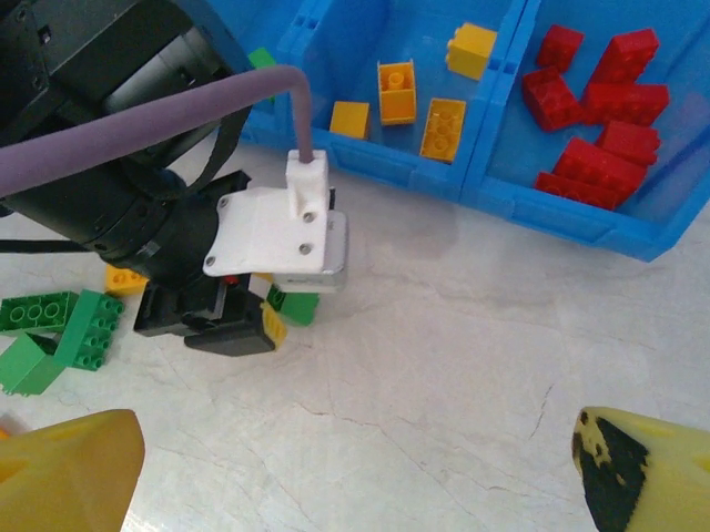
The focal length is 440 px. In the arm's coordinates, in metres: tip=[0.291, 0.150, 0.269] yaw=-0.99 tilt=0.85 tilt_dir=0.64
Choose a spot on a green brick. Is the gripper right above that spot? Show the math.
Green brick: pixel (92, 326)
Going straight down, the gripper lands at: (379, 440)
Gap right in the picture ~ -0.236 m
Gap up in the picture ~ 0.088 m
Picture right, in the arm's axes = (cos(yaw), sin(yaw)) = (cos(-0.99), sin(-0.99)) = (0.549, -0.836)
Picture up, in the arm's axes = (-sin(yaw), cos(yaw)) = (0.836, 0.549)
Move = gap right * picture right + gap up * picture up = -0.236 * (0.549, -0.836) + 0.088 * (0.836, 0.549) = (-0.056, 0.246) m
New position = tip + move = (0.291, 0.150) + (-0.056, 0.246) = (0.235, 0.396) m
Length of the move = sqrt((-0.056)**2 + 0.246**2) = 0.252 m
Lined up (within 0.02 m)? 0.252 >= 0.02, so no
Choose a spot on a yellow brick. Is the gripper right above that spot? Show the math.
Yellow brick: pixel (351, 115)
Going straight down, the gripper lands at: (379, 440)
Gap right in the picture ~ -0.017 m
Gap up in the picture ~ 0.274 m
Picture right, in the arm's axes = (cos(yaw), sin(yaw)) = (cos(-0.99), sin(-0.99)) = (0.549, -0.836)
Picture up, in the arm's axes = (-sin(yaw), cos(yaw)) = (0.836, 0.549)
Move = gap right * picture right + gap up * picture up = -0.017 * (0.549, -0.836) + 0.274 * (0.836, 0.549) = (0.220, 0.165) m
New position = tip + move = (0.291, 0.150) + (0.220, 0.165) = (0.511, 0.315) m
Length of the move = sqrt(0.220**2 + 0.165**2) = 0.275 m
Lined up (within 0.02 m)? 0.275 >= 0.02, so no
